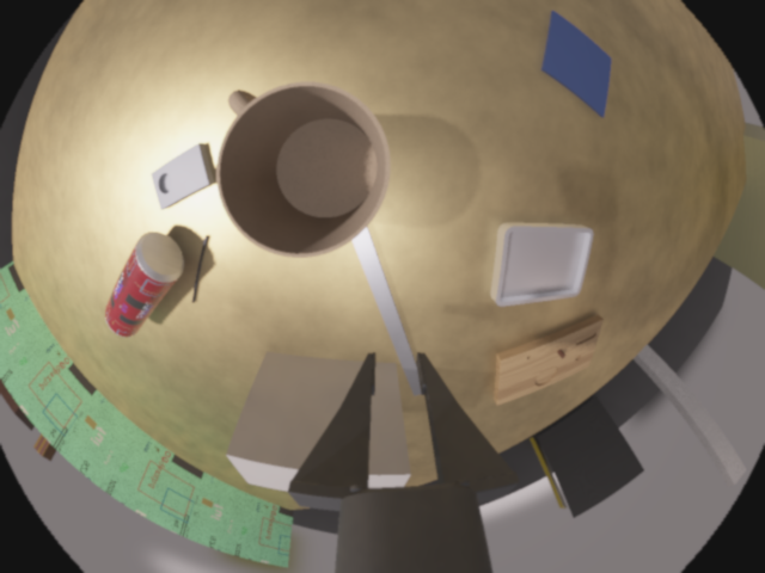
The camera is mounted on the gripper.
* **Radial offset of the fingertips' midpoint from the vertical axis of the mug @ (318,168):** 12.1 centimeters
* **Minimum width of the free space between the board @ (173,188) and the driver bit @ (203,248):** 3.9 centimeters
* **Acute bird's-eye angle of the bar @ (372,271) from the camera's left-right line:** 72°
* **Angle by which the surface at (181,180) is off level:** 0°
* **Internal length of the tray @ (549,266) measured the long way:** 10.2 centimeters
